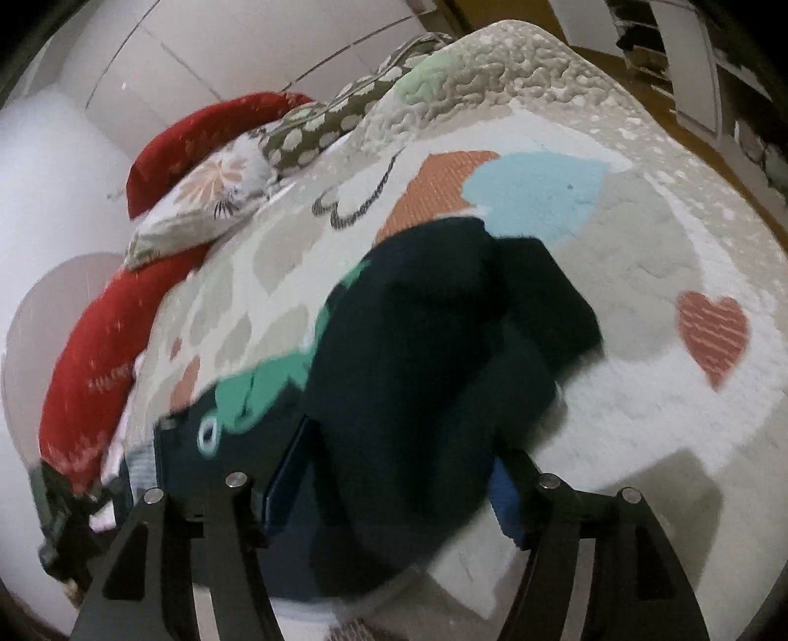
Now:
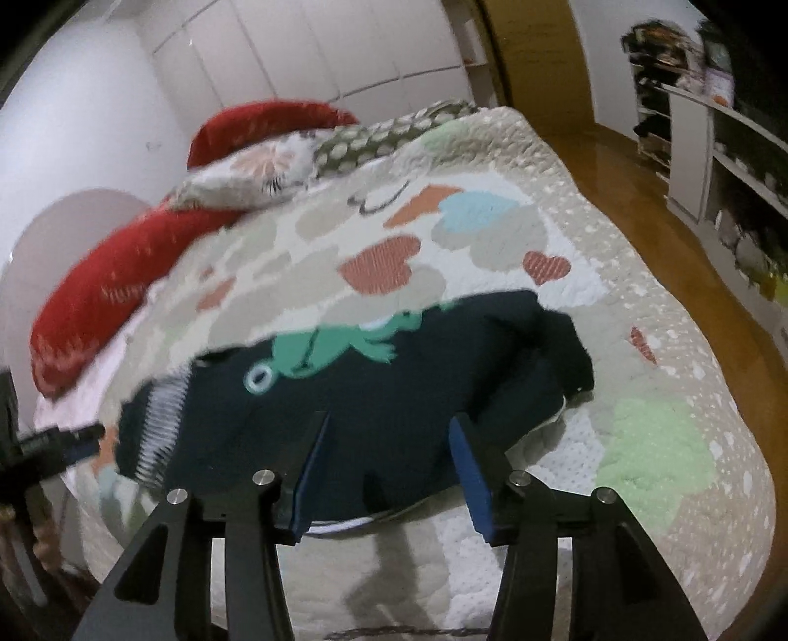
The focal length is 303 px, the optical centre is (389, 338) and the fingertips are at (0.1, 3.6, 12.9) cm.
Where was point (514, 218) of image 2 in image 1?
[619, 204]
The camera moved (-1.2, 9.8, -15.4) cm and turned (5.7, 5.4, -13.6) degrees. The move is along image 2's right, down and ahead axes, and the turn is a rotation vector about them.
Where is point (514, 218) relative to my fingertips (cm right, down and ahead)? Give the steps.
Match in image 1: (619, 204)
Lens distortion: too large to triangulate
Depth by eye: about 28.2 cm
Right of the camera: about 13.2 cm
Down from the camera: about -12.7 cm
Offset = (right, down, depth) - fingertips = (13.2, -12.7, 28.2) - (0.1, 3.6, 12.9) = (13.1, -16.3, 15.3) cm
Is that point where the fingertips would close? no
